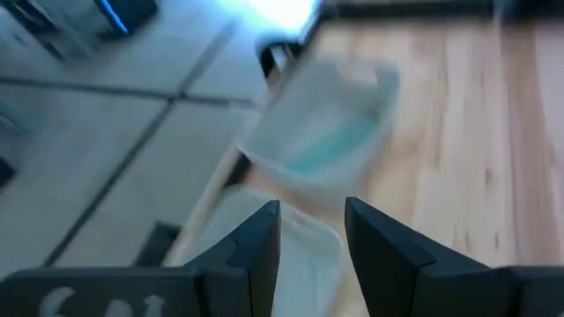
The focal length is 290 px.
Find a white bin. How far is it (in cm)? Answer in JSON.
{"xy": [312, 144], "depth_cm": 40.4}
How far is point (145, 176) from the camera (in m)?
1.572
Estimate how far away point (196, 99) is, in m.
1.871
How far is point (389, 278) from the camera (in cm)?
7.0
